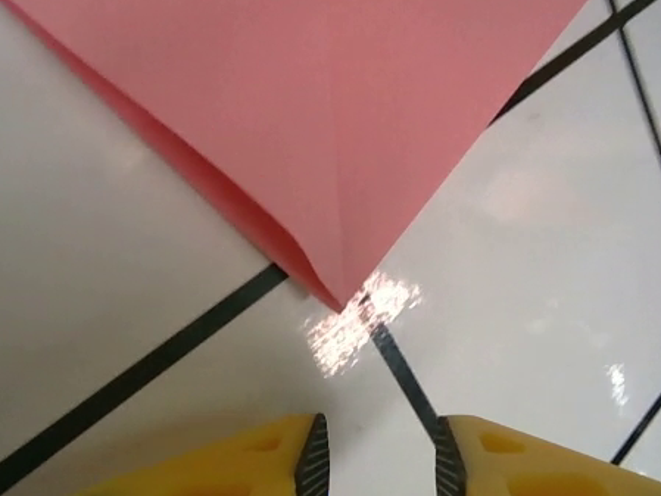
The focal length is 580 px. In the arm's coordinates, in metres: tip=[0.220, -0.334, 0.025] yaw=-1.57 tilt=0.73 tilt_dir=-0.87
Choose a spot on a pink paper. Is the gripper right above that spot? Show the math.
Pink paper: pixel (312, 37)
Spot straight below the gripper: (330, 411)
Offset right in the image ~ -0.004 m
Offset up in the image ~ 0.068 m
Image right, in the arm's axes = (cos(yaw), sin(yaw)) = (cos(-1.57), sin(-1.57)) = (0.001, -1.000)
Image up, in the arm's axes = (-sin(yaw), cos(yaw)) = (1.000, 0.001)
Move = offset right * image right + offset up * image up = -0.004 * (0.001, -1.000) + 0.068 * (1.000, 0.001) = (0.068, 0.004) m
Target = tip + move = (0.220, -0.334) + (0.068, 0.004) = (0.288, -0.330) m
Distance to move = sqrt(0.068**2 + 0.004**2) = 0.068 m
Lined up (within 0.02 m)? 0.068 >= 0.02, so no
